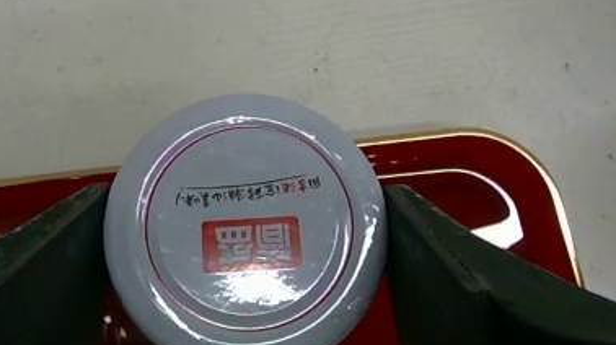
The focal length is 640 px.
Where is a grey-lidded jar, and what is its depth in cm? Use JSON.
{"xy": [248, 225], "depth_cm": 13.2}
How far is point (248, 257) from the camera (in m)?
0.130
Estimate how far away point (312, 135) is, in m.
0.140
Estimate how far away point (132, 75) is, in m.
0.258
